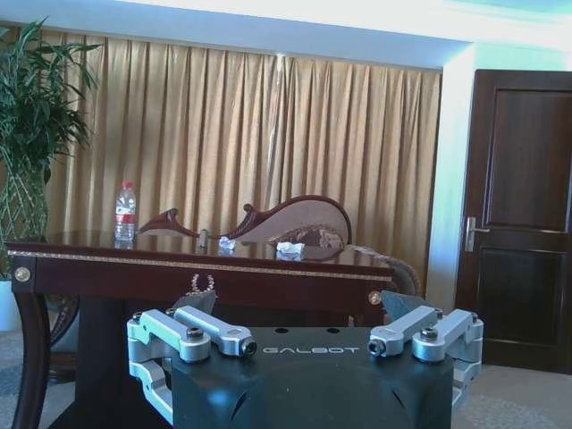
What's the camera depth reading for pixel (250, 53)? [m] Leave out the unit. 3.14
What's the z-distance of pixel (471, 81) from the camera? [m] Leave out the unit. 2.46
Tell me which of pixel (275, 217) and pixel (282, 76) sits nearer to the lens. pixel (275, 217)
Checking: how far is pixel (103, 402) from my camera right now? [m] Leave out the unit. 1.43
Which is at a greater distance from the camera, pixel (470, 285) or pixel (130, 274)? pixel (470, 285)
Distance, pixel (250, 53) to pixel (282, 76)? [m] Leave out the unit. 0.35
